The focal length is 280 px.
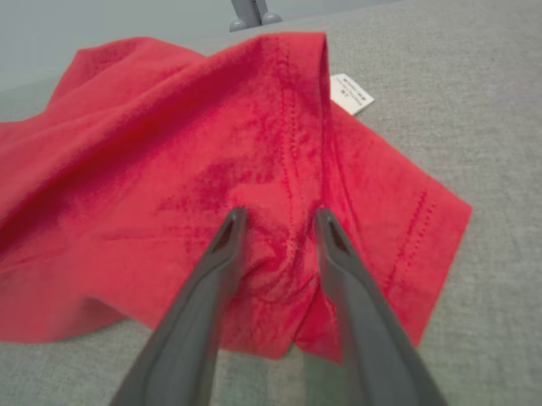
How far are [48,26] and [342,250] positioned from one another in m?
0.845

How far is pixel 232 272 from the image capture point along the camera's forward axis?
87mm

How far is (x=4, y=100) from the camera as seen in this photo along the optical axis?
324 millimetres

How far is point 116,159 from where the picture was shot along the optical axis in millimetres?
126

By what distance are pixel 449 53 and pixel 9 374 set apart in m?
0.290

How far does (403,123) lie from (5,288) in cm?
21.6

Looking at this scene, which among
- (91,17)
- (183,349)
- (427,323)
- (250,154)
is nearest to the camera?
(183,349)

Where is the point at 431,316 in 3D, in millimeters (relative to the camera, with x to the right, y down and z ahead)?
(56, 40, 93)

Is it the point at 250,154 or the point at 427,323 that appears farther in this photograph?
the point at 250,154

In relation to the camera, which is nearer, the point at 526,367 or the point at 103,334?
the point at 526,367

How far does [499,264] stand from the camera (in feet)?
0.311

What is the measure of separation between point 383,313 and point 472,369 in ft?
0.155

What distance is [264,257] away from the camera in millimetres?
107

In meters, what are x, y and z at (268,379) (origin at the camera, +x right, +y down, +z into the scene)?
(-0.001, 0.063, 0.098)

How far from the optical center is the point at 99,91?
133 millimetres

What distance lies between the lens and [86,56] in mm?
145

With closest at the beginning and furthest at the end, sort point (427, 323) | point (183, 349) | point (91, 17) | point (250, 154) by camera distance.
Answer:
point (183, 349)
point (427, 323)
point (250, 154)
point (91, 17)

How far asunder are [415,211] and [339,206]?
1.20 inches

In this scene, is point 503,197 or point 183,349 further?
point 503,197

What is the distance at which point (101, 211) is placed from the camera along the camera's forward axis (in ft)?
0.433

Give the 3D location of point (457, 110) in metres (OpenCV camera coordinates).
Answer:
(0.095, -0.047, 0.134)

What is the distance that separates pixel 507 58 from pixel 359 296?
0.171 m

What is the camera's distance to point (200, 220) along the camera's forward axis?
0.121 meters
